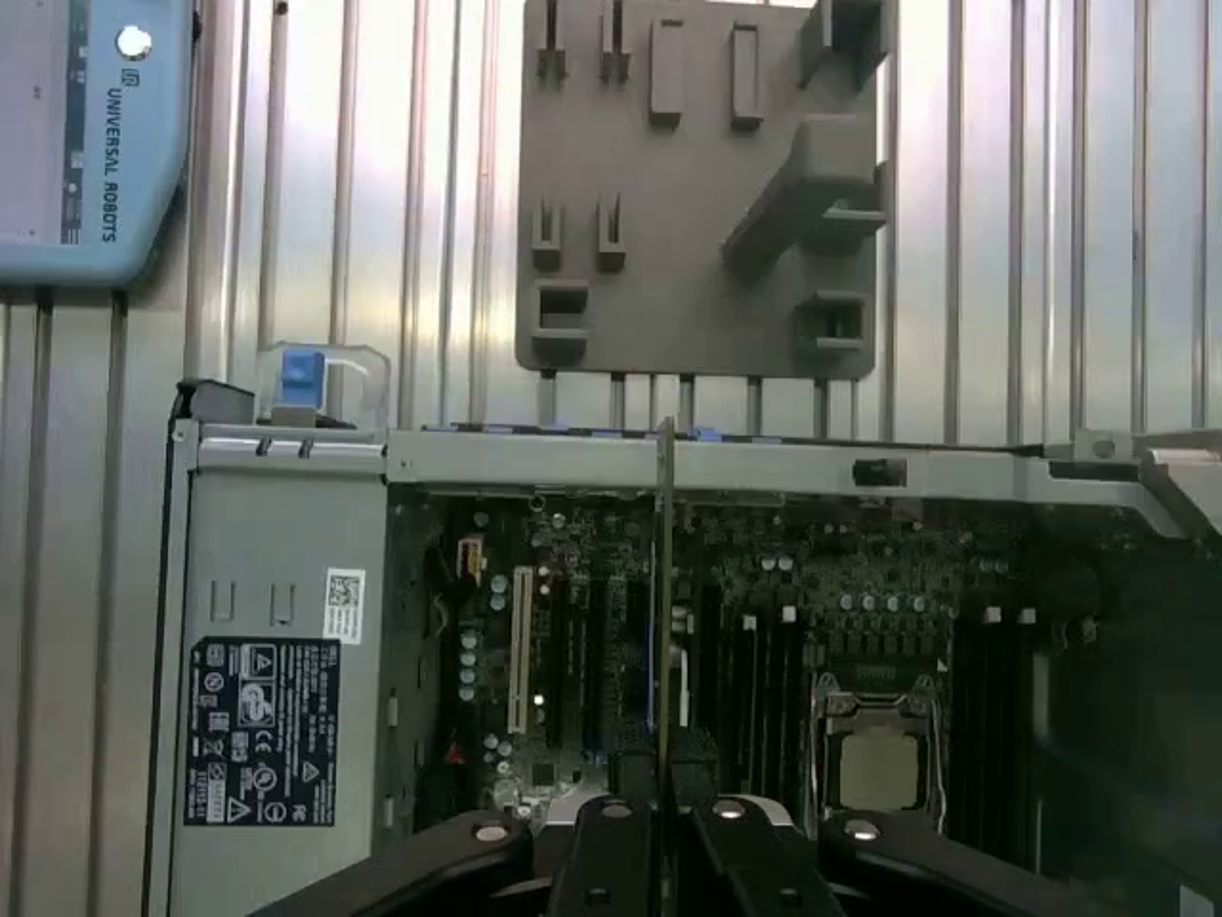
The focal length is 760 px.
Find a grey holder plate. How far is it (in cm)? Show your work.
Location: (701, 209)
Edge pixels: (522, 180), (889, 190)
Size in the image = √((889 − 522)² + (190 − 180)²) = 367 px
Physical size ≈ 20.1 cm
Distance from the camera = focal length × physical size / size in the image = 760 × 20.1 / 367 = 41.6 cm
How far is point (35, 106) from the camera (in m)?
0.39
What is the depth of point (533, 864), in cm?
10.4
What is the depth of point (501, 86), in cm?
43.4
